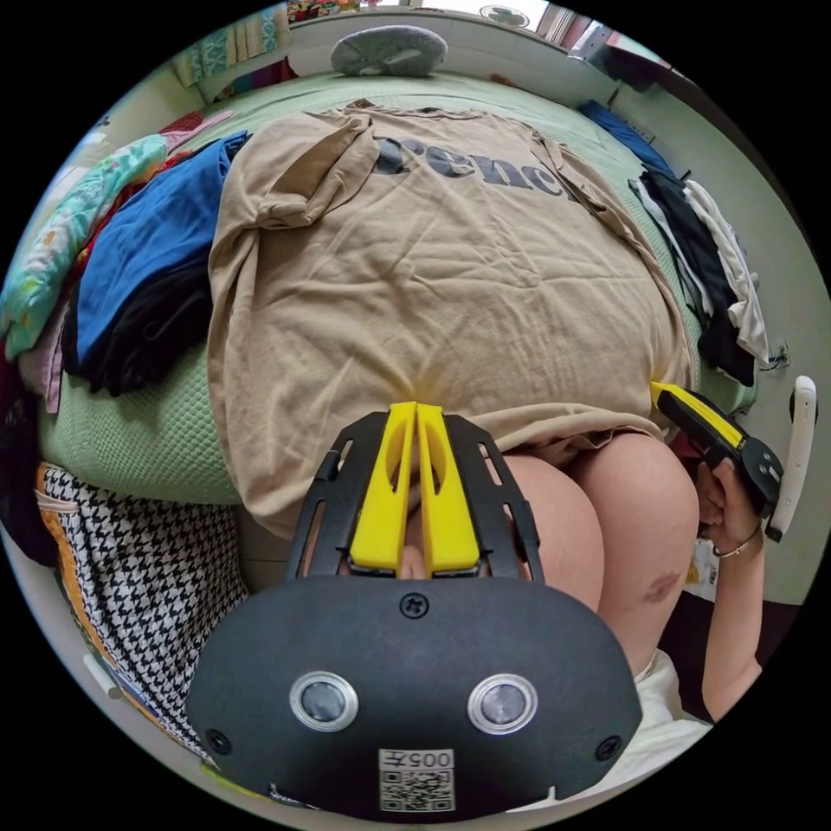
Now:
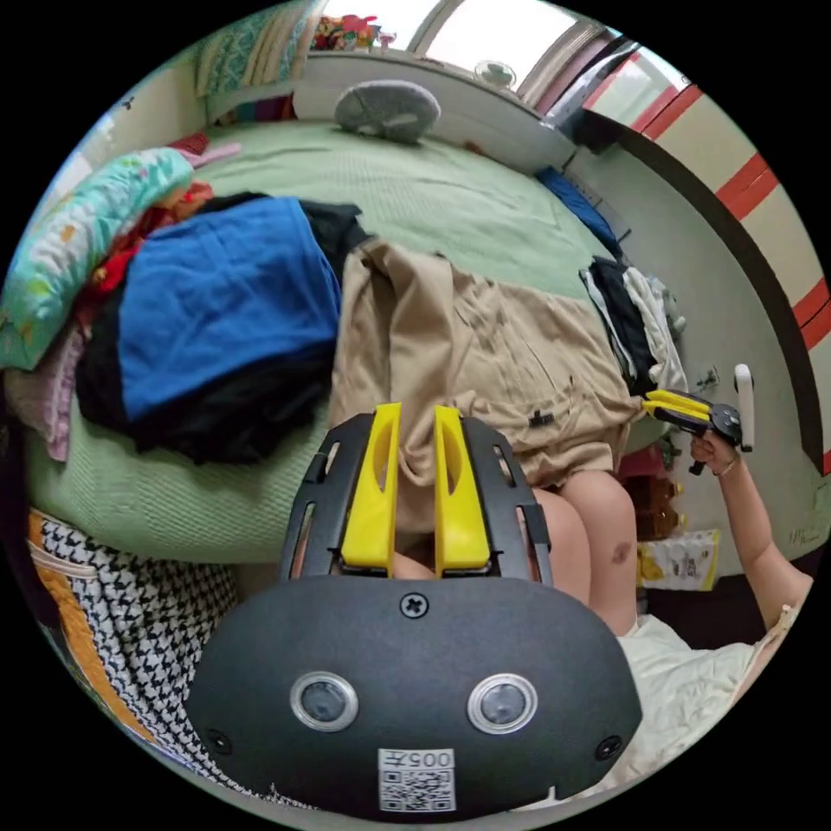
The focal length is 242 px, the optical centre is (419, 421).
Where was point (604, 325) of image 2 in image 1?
[666, 245]
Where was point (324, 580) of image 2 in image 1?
on the gripper
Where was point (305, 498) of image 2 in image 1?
on the gripper
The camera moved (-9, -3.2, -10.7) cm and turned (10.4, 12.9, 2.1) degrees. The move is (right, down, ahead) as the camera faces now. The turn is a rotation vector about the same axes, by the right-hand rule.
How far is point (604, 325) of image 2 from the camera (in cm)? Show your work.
In image 1: (666, 245)
Lens distortion: too large to triangulate
Depth by eye ≈ 43.2 cm
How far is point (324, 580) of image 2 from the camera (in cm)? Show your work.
In image 1: it moves with the camera, so can't triangulate
Depth by eye ≈ 5.0 cm
